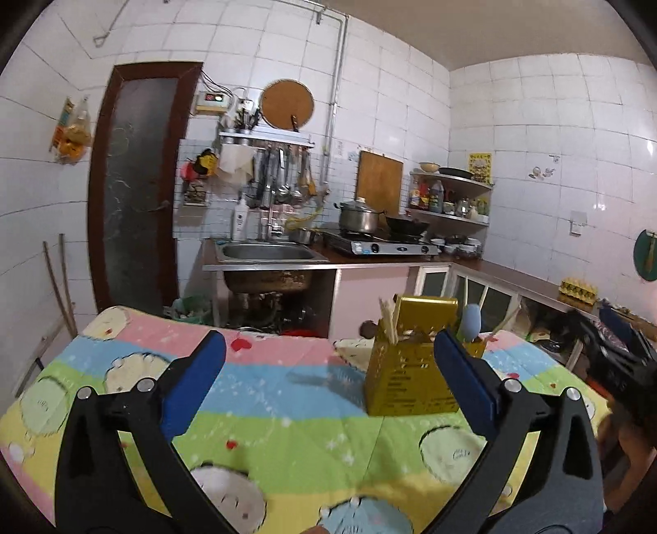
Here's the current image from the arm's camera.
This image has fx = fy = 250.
1. If I'm looking through this camera, how far away is the pot at (359,216) in metres? A rough figure will do. Digits only.
1.4
2. The cartoon-print cloth at (272,414) and the dark door at (135,184): which of them is farther from the lens?
dark door
3. Pick the nearer of the surface at (451,326) and the surface at (213,121).
surface at (451,326)
4. Depth to the gold perforated utensil holder at (404,372), please. (Unit: metres) A rough figure will do. Digits only.
0.3
